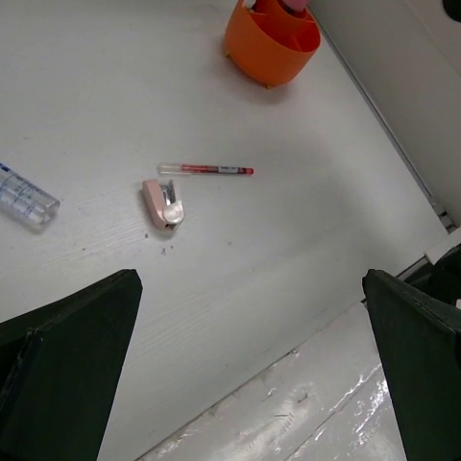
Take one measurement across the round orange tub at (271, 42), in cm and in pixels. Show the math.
Real size ≈ 14.0 cm
Edge pixels: (228, 27), (310, 56)
Apparent size = √((310 - 228)² + (56 - 27)²) = 87 px
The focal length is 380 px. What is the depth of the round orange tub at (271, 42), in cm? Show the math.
Distance = focal length · real size / apparent size = 380 · 14.0 / 87 = 61.1 cm
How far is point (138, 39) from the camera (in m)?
0.557
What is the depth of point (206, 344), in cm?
42.8
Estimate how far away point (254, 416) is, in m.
0.418
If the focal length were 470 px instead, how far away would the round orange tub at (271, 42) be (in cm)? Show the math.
Distance = focal length · real size / apparent size = 470 · 14.0 / 87 = 75.6 cm
